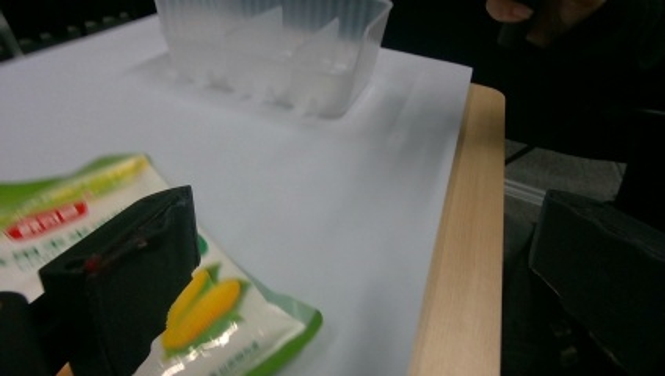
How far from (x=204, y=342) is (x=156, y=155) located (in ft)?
0.638

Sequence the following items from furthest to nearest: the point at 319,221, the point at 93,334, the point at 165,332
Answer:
the point at 319,221, the point at 165,332, the point at 93,334

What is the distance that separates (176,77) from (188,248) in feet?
1.249

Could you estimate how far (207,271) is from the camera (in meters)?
0.177

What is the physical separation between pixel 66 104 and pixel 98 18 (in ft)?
8.093

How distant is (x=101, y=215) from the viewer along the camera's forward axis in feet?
0.696

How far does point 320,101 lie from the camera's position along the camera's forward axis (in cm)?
34.8

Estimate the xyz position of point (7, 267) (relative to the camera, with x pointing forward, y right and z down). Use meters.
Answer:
(0.168, -0.162, 0.039)

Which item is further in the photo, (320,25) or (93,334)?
(320,25)

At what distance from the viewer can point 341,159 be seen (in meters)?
0.310

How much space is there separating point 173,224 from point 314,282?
152 mm

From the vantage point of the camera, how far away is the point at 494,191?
30.2 cm

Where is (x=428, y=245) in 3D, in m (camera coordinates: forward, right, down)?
(0.244, 0.069, 0.041)

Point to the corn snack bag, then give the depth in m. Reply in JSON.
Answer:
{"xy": [212, 314], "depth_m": 0.161}

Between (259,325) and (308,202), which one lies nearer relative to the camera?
(259,325)

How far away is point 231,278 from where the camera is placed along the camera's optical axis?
18.1 centimetres

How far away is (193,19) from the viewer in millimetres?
413

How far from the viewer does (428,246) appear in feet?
0.799
